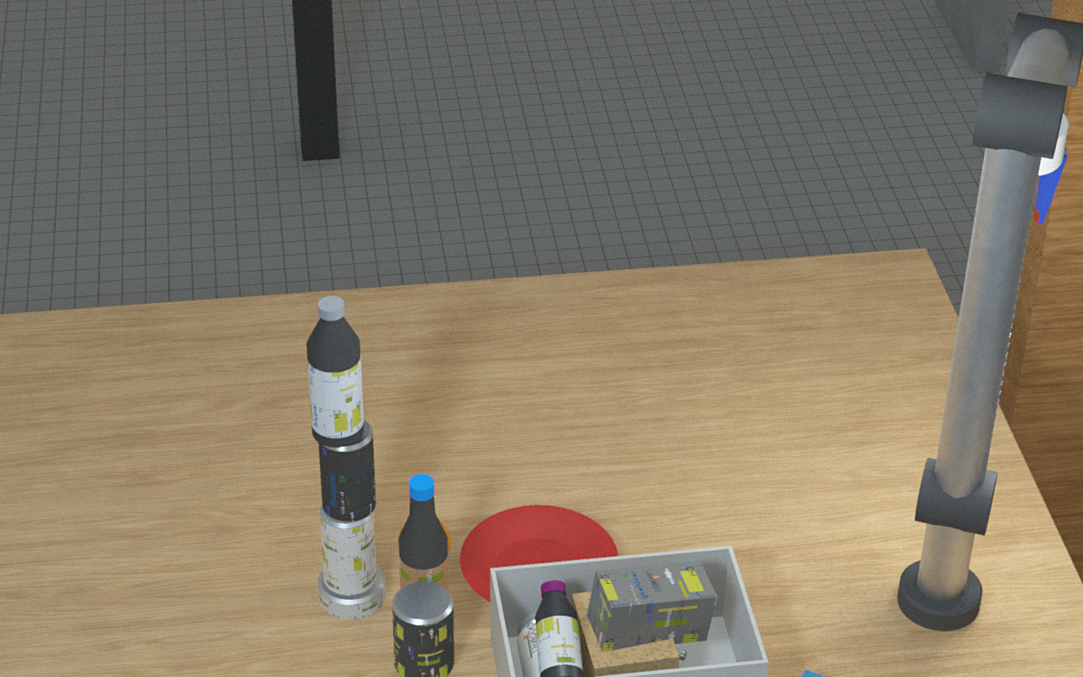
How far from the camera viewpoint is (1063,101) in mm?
2403

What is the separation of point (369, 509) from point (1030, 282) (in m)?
1.34

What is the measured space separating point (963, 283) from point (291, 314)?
6.157ft

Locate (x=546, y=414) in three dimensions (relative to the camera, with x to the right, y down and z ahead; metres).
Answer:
(0.008, 0.106, 3.184)

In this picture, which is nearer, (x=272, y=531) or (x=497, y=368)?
(x=272, y=531)

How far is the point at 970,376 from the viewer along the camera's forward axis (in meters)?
2.63

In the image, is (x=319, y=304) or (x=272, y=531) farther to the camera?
(x=272, y=531)

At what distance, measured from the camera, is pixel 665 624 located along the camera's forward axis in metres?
2.69

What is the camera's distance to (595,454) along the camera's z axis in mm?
3117

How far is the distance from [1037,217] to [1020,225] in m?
0.53

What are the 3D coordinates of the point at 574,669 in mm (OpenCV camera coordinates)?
(39, 385, 2639)

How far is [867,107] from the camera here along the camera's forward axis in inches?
208.48

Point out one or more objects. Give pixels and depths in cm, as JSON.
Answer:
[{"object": "bottle", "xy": [557, 633], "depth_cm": 265.9}, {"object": "box", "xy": [651, 605], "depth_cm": 266.3}]

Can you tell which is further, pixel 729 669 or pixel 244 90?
pixel 244 90

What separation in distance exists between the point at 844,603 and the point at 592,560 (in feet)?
1.15

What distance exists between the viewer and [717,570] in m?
2.82

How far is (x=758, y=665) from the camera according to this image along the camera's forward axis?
2647 mm

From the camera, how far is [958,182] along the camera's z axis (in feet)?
16.57
